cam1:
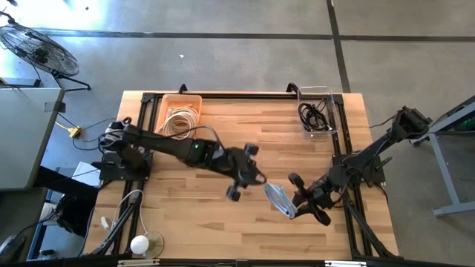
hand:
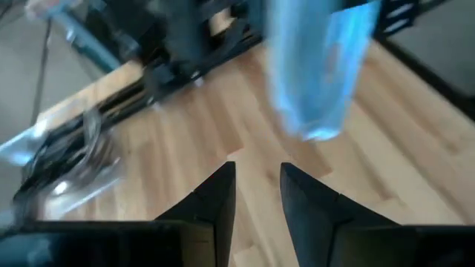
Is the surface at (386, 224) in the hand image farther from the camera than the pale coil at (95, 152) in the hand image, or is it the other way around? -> pale coil at (95, 152) in the hand image
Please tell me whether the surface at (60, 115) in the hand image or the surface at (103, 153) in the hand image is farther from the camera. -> surface at (60, 115) in the hand image
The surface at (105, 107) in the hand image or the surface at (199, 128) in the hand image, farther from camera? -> surface at (105, 107) in the hand image
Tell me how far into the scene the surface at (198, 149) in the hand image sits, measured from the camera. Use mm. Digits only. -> 436
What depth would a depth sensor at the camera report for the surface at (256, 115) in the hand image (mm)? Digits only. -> 429
